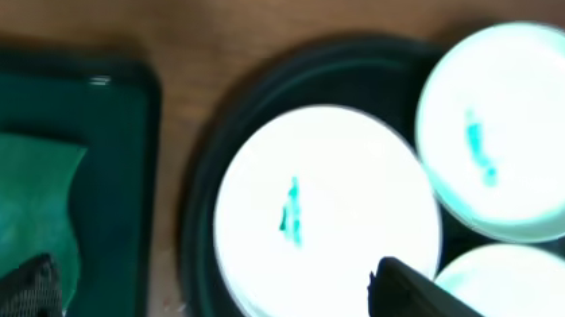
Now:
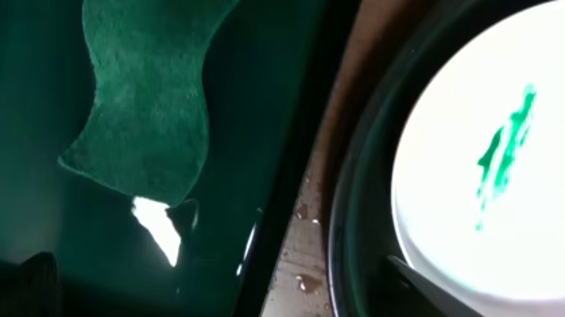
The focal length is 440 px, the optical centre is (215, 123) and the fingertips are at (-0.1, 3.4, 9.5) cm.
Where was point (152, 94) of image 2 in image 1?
[30, 230]
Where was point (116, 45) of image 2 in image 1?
out of view
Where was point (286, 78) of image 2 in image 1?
[130, 202]
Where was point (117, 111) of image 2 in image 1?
[4, 248]
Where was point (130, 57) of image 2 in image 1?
[10, 206]
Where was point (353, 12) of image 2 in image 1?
[156, 149]
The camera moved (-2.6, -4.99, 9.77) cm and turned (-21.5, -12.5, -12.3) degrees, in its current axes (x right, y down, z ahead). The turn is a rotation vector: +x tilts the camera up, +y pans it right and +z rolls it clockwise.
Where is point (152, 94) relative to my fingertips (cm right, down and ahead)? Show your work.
In image 1: (30, 230)
Lens distortion: small
Corrected for the turn = (30, 230) rotated by (21.5, 12.5, 12.3) degrees = (136, 33)
Disparity in y = 33 − 94 = -61 px
Pixels from centre = 33 − 123 = -90 px
Depth = (focal length × move down − pixels from centre × move ahead) / disparity = (440 × (-4.99) − (-90) × 9.77) / (-61) = (-2195.6 − (-879.3)) / (-61) = -1316.3 / (-61) = 21.6 cm
Right of the camera = (x − centre x) × depth / focal length = (152 − 215) × 21.6 / 440 = -3.1 cm
Down from the camera = (y − centre y) × depth / focal length = (94 − 123) × 21.6 / 440 = -1.4 cm
From the fingertips = (right, down, depth) − fingertips = (-3.1, -1.4, 21.6) − (-0.1, 3.4, 9.5) = (-3.0, -4.8, 12.1) cm
Would the fingertips close on that exact spot? no
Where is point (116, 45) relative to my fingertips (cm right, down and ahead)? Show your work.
In image 1: out of view, so can't triangulate
Depth by eye ≈ 21.3 cm
Right of the camera = (x − centre x) × depth / focal length = (116 − 215) × 21.3 / 440 = -4.8 cm
Down from the camera = (y − centre y) × depth / focal length = (45 − 123) × 21.3 / 440 = -3.8 cm
From the fingertips = (right, down, depth) − fingertips = (-4.8, -3.8, 21.3) − (-0.1, 3.4, 9.5) = (-4.7, -7.2, 11.8) cm
Would the fingertips close on that exact spot? no
